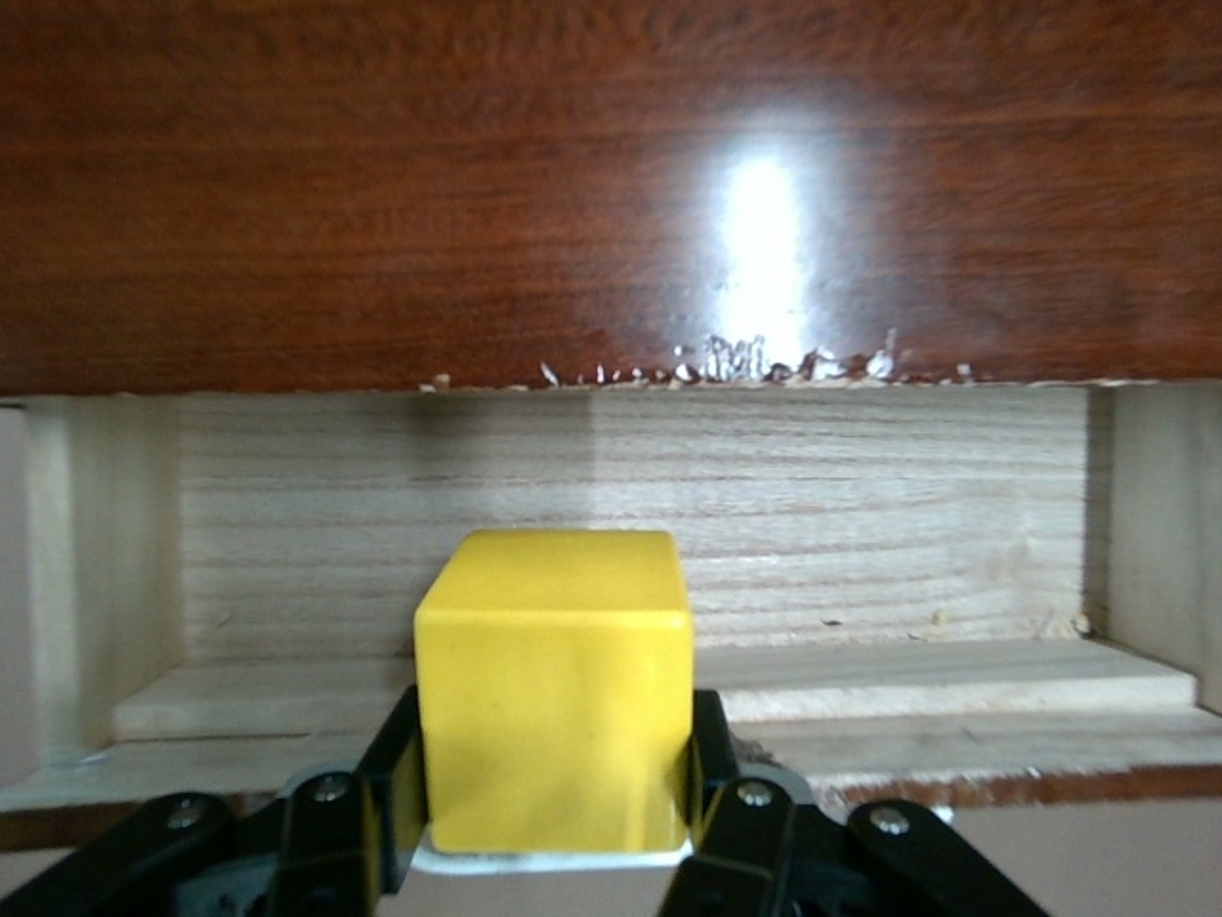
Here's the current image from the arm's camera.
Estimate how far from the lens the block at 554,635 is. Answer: About 13.2 cm
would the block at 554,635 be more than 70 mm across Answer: No
